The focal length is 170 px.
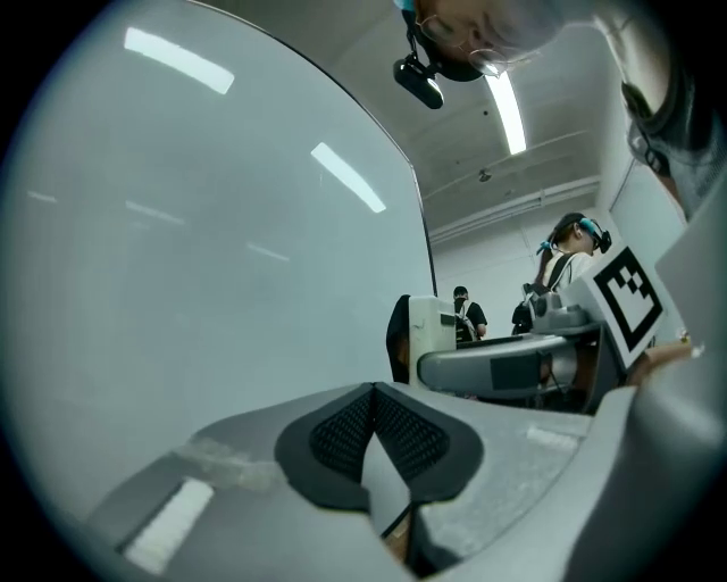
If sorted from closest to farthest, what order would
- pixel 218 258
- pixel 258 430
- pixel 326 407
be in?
1. pixel 258 430
2. pixel 326 407
3. pixel 218 258

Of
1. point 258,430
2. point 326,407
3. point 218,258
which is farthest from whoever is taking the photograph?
point 218,258

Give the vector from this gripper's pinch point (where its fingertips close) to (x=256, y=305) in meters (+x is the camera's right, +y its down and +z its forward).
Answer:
(-0.093, -0.044, 0.011)

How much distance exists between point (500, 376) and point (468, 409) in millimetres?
39

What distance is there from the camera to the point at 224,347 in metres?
0.098

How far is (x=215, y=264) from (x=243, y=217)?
1.87 inches

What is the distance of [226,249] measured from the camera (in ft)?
0.355

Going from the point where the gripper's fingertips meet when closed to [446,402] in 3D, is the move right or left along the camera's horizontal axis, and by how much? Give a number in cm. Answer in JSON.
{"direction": "right", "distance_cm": 3.2}

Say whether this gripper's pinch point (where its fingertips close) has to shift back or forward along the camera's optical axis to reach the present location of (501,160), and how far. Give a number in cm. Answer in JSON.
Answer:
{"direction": "forward", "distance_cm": 145.8}

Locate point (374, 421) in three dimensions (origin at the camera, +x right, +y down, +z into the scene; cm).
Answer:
(0.6, 8.3, 9.6)

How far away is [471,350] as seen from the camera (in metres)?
0.098

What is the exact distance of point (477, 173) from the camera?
1796mm

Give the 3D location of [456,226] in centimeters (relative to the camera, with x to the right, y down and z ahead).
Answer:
(140.7, -102.5, 237.4)

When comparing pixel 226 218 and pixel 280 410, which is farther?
pixel 226 218

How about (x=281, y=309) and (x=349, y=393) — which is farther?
(x=281, y=309)

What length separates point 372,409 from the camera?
0.095 m

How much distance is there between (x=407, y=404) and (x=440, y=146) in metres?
2.621

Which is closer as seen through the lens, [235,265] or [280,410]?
[280,410]

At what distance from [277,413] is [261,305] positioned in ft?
0.288

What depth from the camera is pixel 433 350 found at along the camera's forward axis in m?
0.114

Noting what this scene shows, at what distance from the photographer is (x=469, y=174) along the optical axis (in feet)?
6.053

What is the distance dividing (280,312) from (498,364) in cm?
16.1

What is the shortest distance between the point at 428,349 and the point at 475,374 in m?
0.036

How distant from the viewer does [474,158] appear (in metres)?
1.658

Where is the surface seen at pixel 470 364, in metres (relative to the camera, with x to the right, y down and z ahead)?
(0.066, 0.045, 0.093)

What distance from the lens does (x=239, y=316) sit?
4.33 inches

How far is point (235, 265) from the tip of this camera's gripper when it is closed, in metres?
0.131
